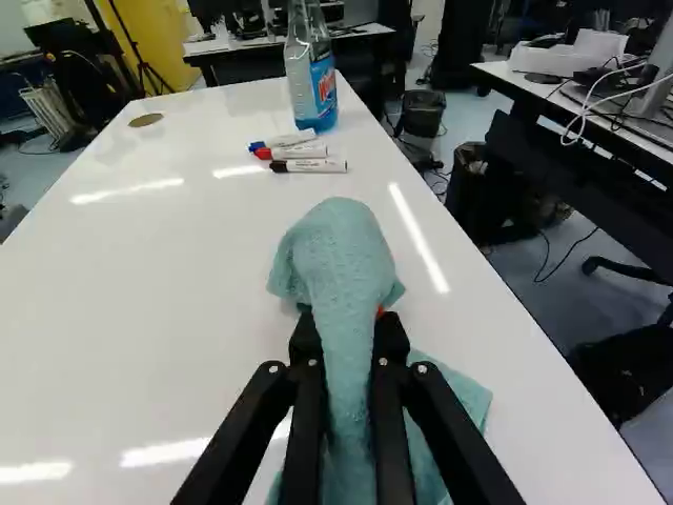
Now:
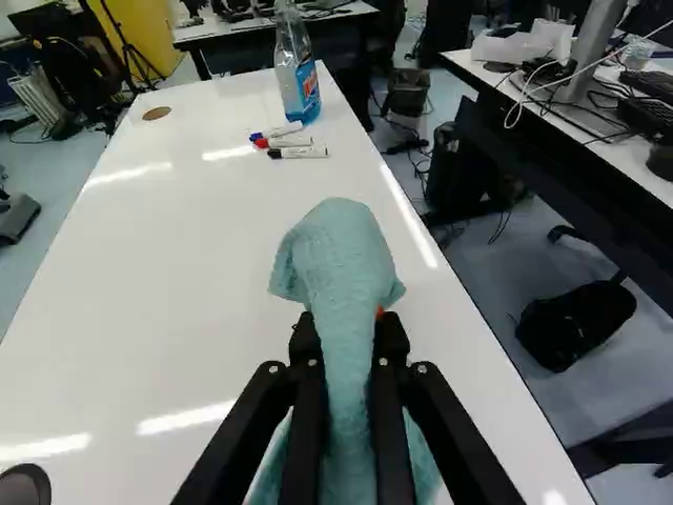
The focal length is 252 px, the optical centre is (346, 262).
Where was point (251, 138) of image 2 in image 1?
[251, 147]
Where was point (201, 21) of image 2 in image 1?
[213, 37]
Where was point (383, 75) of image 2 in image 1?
[395, 98]
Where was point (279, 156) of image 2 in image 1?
[284, 169]
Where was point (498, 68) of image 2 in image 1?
[543, 80]
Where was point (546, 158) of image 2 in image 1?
[615, 182]
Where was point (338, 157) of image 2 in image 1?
[357, 171]
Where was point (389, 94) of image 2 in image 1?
[403, 114]
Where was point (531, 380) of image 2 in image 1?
hidden
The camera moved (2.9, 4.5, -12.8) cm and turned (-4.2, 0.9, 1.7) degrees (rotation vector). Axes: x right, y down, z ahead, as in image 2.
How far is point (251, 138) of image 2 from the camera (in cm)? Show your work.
Match in image 1: (251, 147)
Lens distortion: small
Without the rotation = (251, 147) rotated by (4.2, -0.9, -1.7) degrees = (239, 126)
Parallax in x = 239 − 251 = -12 px
Pixels from centre = 239 − 346 = -107 px
Depth = (focal length × move right − pixels from centre × move ahead) ÷ parallax = (252 × 2.9 − (-107) × (-12.8)) ÷ (-12) = (730.8 − 1369.6) ÷ (-12) = -638.8 ÷ (-12) = 53.2 cm
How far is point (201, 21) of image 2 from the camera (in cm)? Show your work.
Match in image 1: (213, 37)
Lens distortion: too large to triangulate
Depth by eye ≈ 139.6 cm
